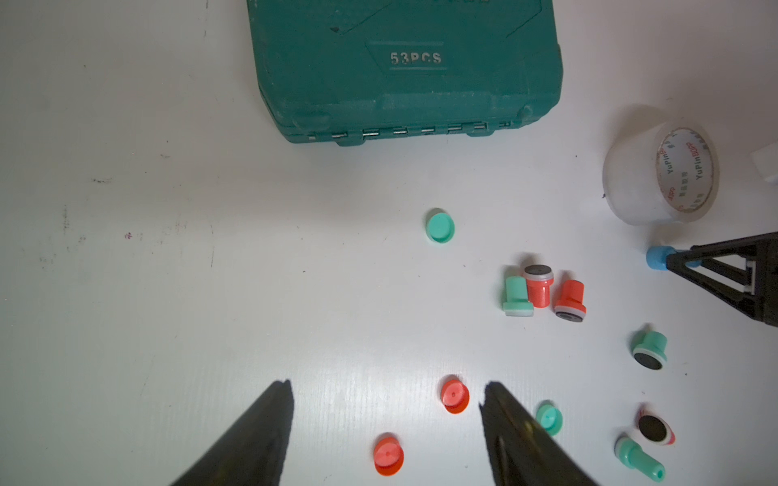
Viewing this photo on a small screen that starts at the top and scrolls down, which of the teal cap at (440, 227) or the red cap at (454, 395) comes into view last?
the red cap

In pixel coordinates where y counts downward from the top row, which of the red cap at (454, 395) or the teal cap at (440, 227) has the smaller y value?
the teal cap

